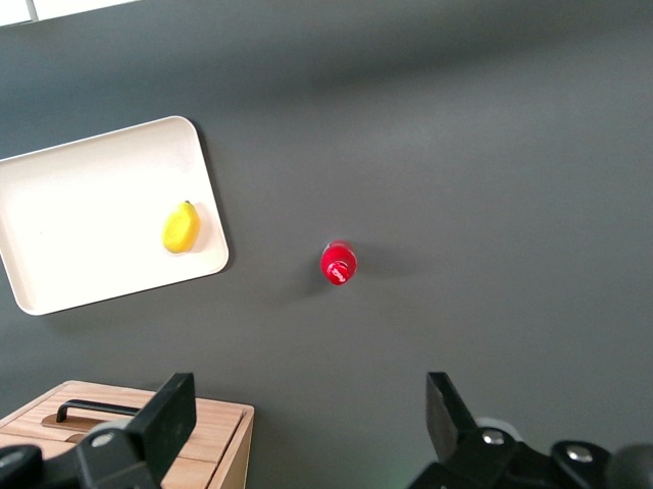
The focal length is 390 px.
Tell me how far into the scene the surface at column 94, row 323 sits, measured from the camera. -> The depth is 0.680 meters.
the depth at the surface at column 633, row 356? -> The camera is 0.690 meters from the surface at column 633, row 356.
How far is the surface at column 133, row 356 away from the surface at column 535, row 29? -> Roughly 0.876 meters in a straight line.
